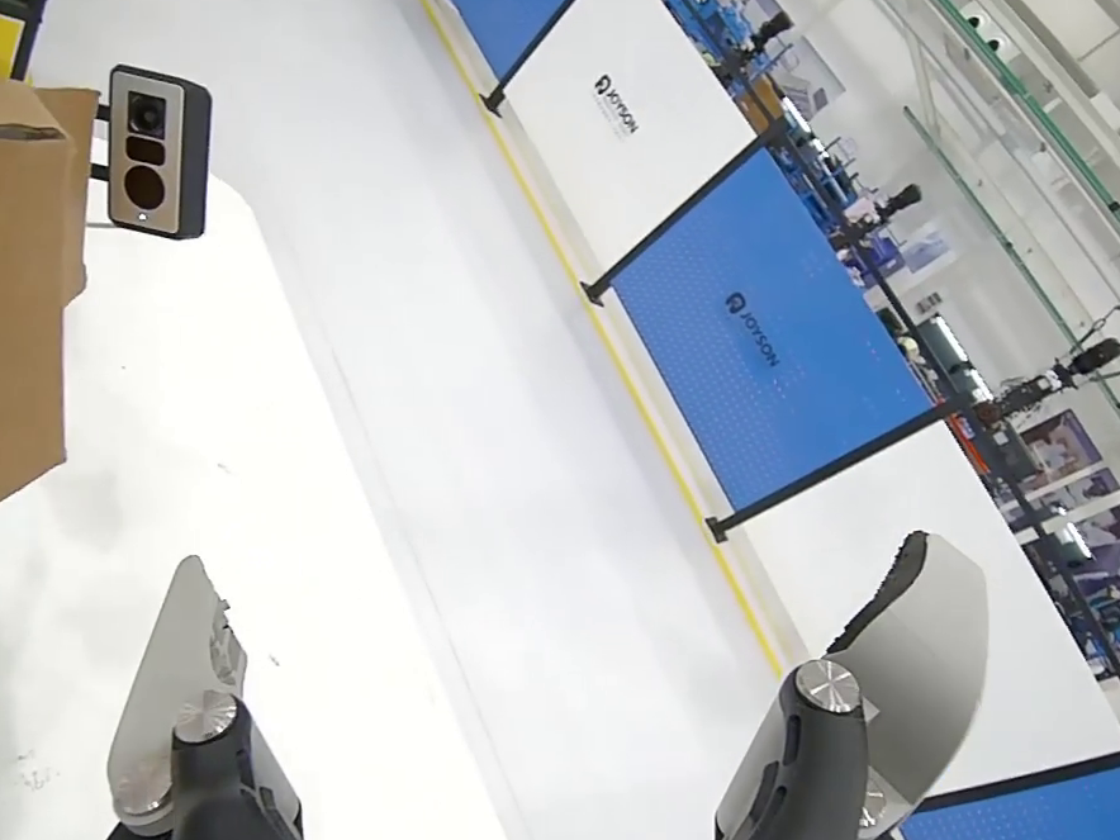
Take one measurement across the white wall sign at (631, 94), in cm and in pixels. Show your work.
Actual size ≈ 80.9 cm
Opposite edges: (543, 159), (694, 49)
Size in the image = √((694 − 543)² + (159 − 49)²) = 187 px
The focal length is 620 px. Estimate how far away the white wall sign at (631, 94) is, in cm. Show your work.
Depth = focal length × actual size / size in the image = 620 × 80.9 / 187 = 268.2 cm
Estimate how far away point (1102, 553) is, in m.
3.679
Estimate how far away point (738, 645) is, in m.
2.469
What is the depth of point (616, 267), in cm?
288.2
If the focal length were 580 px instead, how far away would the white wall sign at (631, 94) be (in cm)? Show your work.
Depth = focal length × actual size / size in the image = 580 × 80.9 / 187 = 250.9 cm
